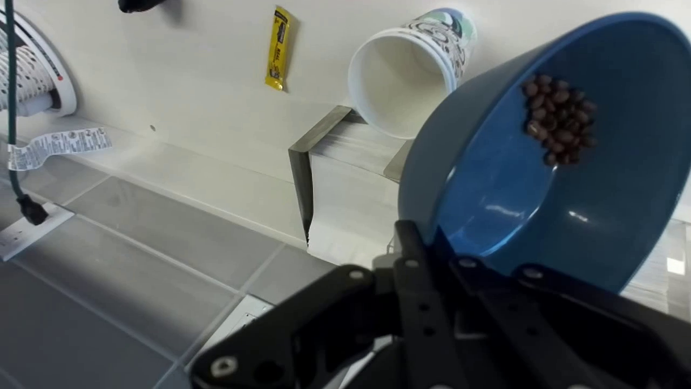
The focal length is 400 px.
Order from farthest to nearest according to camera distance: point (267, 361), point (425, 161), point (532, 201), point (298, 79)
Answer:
1. point (298, 79)
2. point (532, 201)
3. point (425, 161)
4. point (267, 361)

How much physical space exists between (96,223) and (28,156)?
14.8 centimetres

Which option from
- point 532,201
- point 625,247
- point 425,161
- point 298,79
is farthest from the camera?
point 298,79

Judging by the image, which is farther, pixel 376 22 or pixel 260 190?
pixel 260 190

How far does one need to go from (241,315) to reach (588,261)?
44.5 centimetres

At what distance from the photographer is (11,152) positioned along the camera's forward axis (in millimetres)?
620

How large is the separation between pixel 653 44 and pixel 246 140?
615 millimetres

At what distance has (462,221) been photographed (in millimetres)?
235

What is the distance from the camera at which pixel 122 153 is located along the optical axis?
84.9 cm

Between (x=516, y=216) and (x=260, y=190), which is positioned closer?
(x=516, y=216)

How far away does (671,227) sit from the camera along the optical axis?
1.359 ft

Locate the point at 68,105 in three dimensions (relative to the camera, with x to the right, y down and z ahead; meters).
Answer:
(-0.646, -0.213, 0.914)

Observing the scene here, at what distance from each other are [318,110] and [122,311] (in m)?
0.397

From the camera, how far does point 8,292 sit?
1.966 ft

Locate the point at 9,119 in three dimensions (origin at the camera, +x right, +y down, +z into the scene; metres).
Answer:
(-0.522, -0.120, 0.610)

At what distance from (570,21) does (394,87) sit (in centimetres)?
16.3

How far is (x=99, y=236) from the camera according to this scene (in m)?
0.681

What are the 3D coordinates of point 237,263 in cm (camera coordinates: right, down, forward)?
(-17.3, 10.4, 61.5)

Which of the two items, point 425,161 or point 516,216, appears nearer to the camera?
point 425,161

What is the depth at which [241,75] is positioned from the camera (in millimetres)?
594

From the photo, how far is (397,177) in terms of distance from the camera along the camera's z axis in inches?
16.20

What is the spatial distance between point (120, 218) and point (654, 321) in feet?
2.565

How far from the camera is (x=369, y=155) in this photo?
472 millimetres
